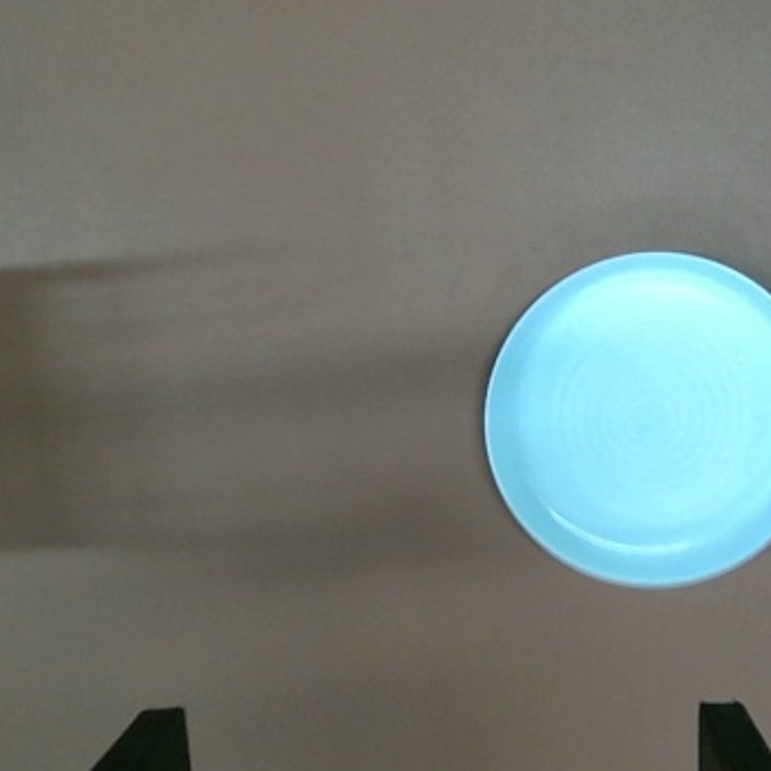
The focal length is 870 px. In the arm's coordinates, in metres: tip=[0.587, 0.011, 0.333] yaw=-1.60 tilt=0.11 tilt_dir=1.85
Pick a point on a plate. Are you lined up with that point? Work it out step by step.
Plate: pixel (658, 419)
Spot straight below the gripper: (537, 423)
Offset right in the image ≈ 0.068 m
Offset up in the image ≈ 0.003 m
Image right, in the arm's axes = (cos(yaw), sin(yaw)) = (cos(-1.60), sin(-1.60)) = (-0.029, -1.000)
Image up, in the arm's axes = (-sin(yaw), cos(yaw)) = (1.000, -0.029)
Move = offset right × image right + offset up × image up = 0.068 × (-0.029, -1.000) + 0.003 × (1.000, -0.029) = (0.001, -0.068) m
Target = tip + move = (0.587, 0.011) + (0.001, -0.068) = (0.588, -0.057) m
Distance to move = √(0.001² + (-0.068)²) = 0.068 m
Lined up (within 0.02 m)? 0.068 ≥ 0.02, so no
